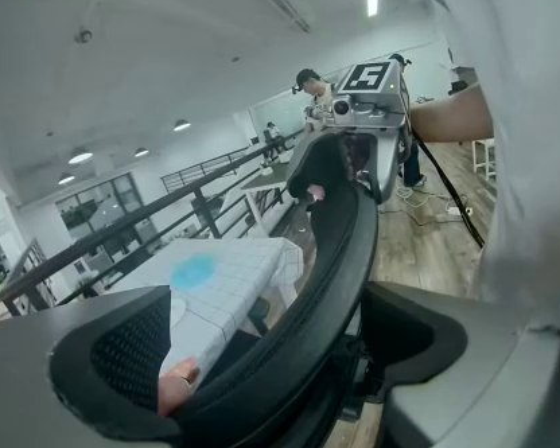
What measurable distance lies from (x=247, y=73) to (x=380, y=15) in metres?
3.810

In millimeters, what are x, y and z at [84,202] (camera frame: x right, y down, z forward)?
(-6295, -385, 4898)

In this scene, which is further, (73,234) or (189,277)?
(73,234)

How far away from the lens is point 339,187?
23.2 centimetres

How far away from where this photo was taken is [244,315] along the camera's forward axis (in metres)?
0.635

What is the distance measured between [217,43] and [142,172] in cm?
521.2

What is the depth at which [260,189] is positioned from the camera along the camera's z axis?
1998 mm

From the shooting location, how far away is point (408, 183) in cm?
252.7

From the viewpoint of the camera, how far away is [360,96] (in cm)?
21.1

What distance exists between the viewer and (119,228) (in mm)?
1155

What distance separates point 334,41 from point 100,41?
4.909 meters

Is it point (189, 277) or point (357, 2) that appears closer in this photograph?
point (189, 277)

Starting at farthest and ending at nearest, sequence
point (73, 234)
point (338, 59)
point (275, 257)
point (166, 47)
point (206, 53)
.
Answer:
point (73, 234) > point (338, 59) > point (206, 53) > point (166, 47) > point (275, 257)

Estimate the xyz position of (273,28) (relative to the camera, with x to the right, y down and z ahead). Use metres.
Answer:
(-0.027, -4.271, 3.225)

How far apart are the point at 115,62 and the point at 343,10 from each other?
4.962m

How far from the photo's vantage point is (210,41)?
2.810m

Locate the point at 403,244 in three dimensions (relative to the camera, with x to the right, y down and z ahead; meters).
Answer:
(1.054, 0.203, 1.668)

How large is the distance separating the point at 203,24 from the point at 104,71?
1968 millimetres

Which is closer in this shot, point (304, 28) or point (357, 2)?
point (357, 2)

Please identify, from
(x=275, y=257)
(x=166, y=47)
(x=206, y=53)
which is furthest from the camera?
(x=206, y=53)

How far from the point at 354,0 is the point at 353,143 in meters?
5.304

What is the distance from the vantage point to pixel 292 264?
3.012 feet

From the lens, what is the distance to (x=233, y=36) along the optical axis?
298.5 cm
